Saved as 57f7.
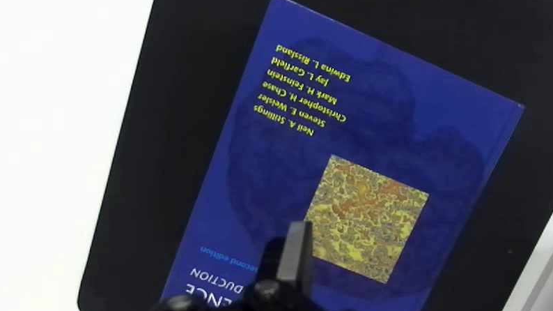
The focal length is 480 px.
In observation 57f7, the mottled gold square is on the right.
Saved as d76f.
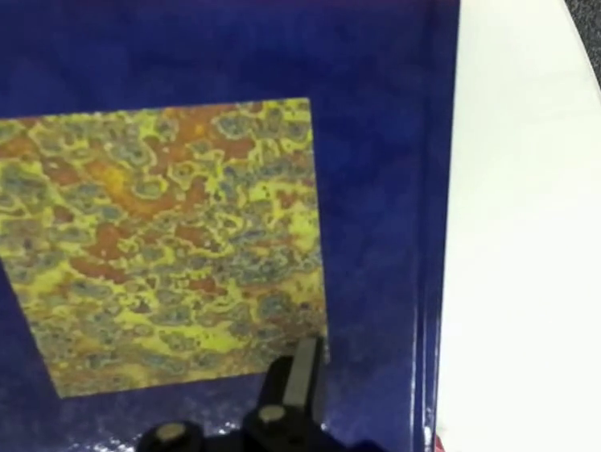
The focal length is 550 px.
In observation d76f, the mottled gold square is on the left.
